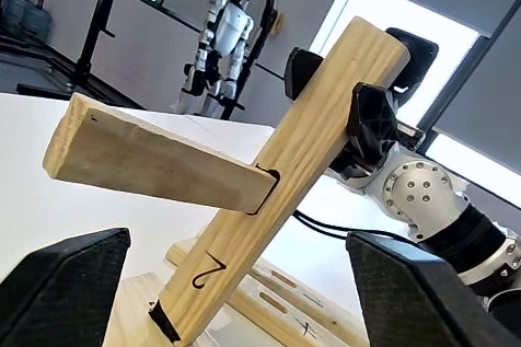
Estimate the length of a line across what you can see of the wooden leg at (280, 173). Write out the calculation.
True size ≈ 23.2 cm
Edge pixels: (163, 330), (385, 34)
Apparent size = √((385 - 163)² + (330 - 34)²) = 370 px
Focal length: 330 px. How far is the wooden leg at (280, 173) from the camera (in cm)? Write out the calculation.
Distance from the camera = focal length × true size / apparent size = 330 × 23.2 / 370 = 20.7 cm
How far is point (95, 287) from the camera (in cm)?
7.9
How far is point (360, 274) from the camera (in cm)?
8.8
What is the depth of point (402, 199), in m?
0.313
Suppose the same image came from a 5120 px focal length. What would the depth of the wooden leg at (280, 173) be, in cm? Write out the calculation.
Distance from the camera = focal length × true size / apparent size = 5120 × 23.2 / 370 = 321.0 cm
